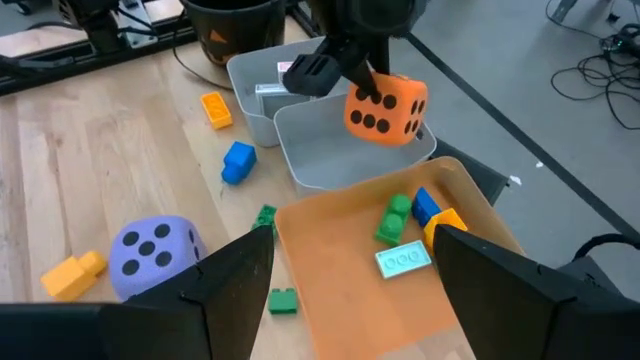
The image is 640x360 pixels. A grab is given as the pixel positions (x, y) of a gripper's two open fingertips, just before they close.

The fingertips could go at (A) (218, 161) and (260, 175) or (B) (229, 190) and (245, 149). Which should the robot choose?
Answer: A

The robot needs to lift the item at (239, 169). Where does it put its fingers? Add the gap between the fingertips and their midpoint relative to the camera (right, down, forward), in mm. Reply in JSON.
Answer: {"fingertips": [[217, 159], [261, 176]], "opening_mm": 75, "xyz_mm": [-122, -21, 478]}

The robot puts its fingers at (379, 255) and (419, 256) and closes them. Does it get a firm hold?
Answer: No

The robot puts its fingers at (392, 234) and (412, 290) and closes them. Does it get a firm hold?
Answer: No

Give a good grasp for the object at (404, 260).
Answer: [[367, 257], [431, 254]]

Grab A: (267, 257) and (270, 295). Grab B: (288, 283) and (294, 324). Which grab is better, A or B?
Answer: B

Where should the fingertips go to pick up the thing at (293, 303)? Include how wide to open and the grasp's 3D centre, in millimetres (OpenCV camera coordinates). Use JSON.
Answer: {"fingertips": [[285, 324], [287, 283]], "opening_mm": 45, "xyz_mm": [-41, 143, 378]}

